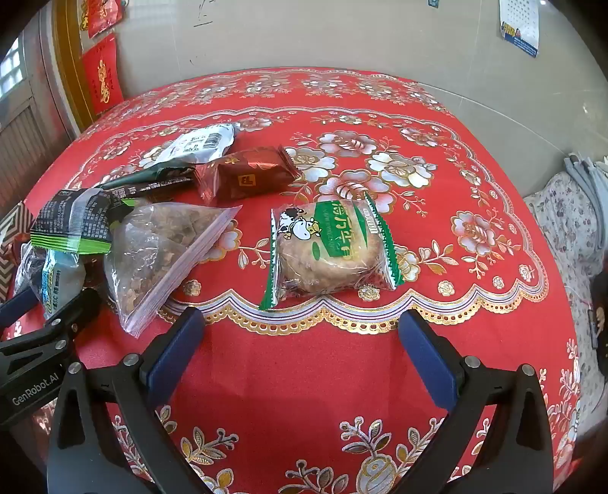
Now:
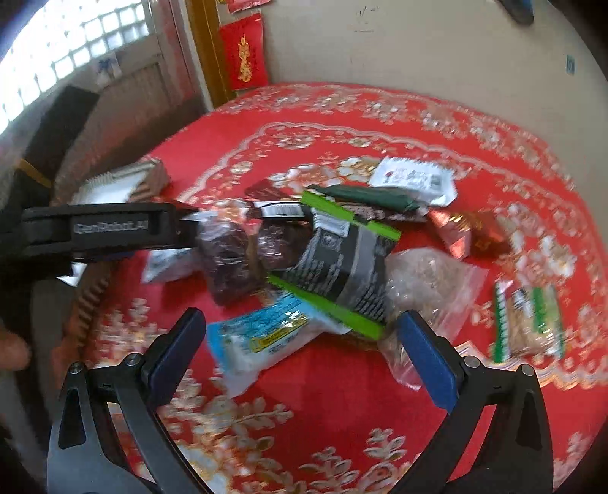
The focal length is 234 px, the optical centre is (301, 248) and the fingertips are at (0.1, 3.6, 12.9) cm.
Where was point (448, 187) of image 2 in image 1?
[224, 140]
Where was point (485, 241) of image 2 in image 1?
[247, 176]
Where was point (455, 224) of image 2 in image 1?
[211, 170]
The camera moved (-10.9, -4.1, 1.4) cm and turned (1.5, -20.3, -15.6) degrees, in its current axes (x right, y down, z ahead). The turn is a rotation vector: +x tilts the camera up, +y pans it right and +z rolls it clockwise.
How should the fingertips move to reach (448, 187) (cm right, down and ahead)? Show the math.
Same point in image 1: (224, 140)
Lens distortion: too large to triangulate
Depth by eye ≈ 18.2 cm
Right of the camera ≈ 13.7 cm
Down from the camera ≈ -5.7 cm
From the fingertips = (right, down, depth) - fingertips = (13.7, -5.7, 18.2) - (0.1, 3.6, 12.9) = (13.6, -9.3, 5.3) cm
If I closed now, would that point be between the fingertips? no
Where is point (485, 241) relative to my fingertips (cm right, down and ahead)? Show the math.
Same point in image 1: (247, 176)
Lens distortion: too large to triangulate
Depth by eye ≈ 13.9 cm
Right of the camera ≈ 14.1 cm
Down from the camera ≈ -0.5 cm
From the fingertips = (right, down, depth) - fingertips = (14.1, -0.5, 13.9) - (0.1, 3.6, 12.9) = (14.0, -4.1, 1.0) cm
If I closed now, would that point be between the fingertips? no
